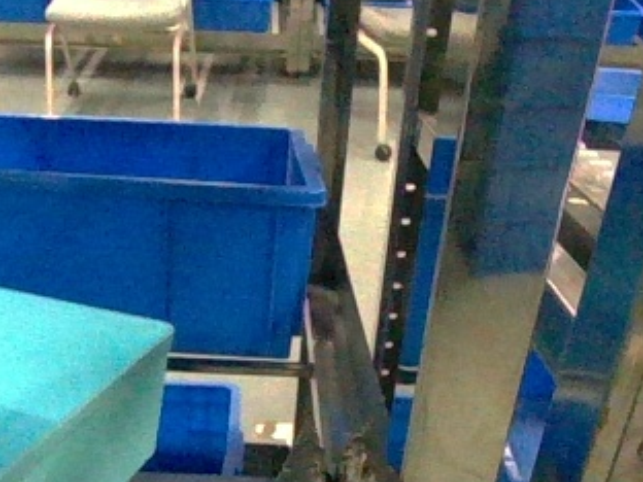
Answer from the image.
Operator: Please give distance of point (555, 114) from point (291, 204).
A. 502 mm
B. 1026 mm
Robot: A
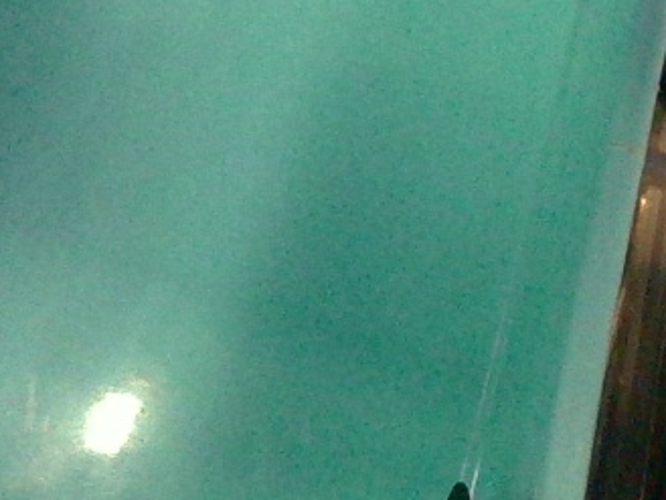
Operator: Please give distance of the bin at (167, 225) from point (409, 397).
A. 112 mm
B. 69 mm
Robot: B
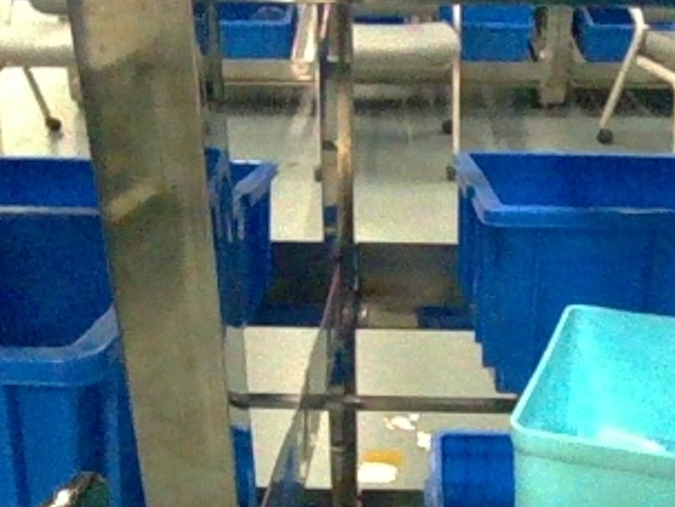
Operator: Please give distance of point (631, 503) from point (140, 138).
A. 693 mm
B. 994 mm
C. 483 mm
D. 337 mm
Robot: D
